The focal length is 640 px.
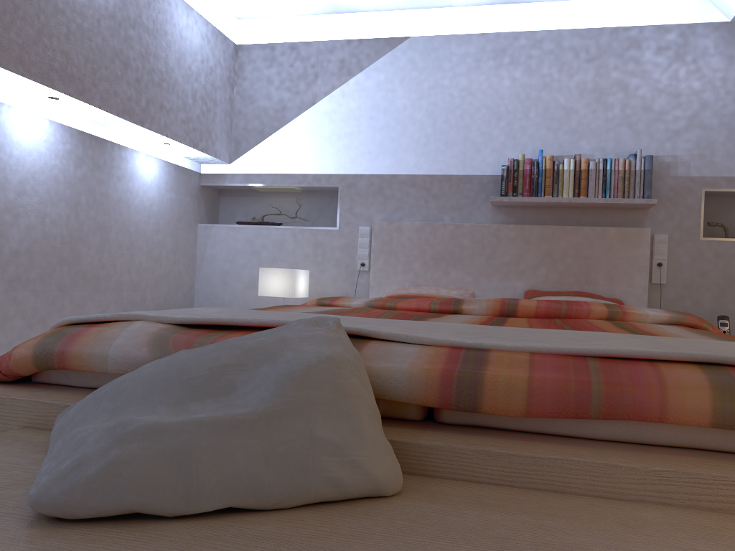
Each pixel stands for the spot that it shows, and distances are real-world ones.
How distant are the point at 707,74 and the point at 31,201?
3700mm

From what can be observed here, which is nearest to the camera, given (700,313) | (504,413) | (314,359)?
(314,359)

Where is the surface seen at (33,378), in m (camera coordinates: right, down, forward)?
(-0.71, 0.22, 1.36)

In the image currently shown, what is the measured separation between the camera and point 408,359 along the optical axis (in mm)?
1151

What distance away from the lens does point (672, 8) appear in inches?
147

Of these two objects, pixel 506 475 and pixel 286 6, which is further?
pixel 286 6

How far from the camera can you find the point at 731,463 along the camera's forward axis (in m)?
0.97

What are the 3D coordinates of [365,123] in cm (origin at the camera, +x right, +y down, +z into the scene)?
(-1, -100, 418)

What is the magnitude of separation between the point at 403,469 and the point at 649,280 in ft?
10.4

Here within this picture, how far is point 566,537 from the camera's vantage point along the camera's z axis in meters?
0.79

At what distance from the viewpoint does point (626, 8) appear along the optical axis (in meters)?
3.81

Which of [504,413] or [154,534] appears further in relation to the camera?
[504,413]

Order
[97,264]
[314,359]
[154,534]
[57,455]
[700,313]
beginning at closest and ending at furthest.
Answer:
[154,534] < [57,455] < [314,359] < [97,264] < [700,313]

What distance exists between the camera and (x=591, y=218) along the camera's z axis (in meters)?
3.83

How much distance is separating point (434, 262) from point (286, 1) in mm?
1936

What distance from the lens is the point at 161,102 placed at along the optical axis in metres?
3.57

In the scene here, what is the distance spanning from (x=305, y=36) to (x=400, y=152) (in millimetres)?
1049

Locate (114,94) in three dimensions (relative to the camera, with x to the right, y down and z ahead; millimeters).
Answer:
(-1257, -900, 3162)

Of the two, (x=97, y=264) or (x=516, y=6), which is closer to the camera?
(x=97, y=264)

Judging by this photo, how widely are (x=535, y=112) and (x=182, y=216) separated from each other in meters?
2.37

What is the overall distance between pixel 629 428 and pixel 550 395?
0.14 m

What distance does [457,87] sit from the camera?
4.04 metres

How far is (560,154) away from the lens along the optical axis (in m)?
3.88
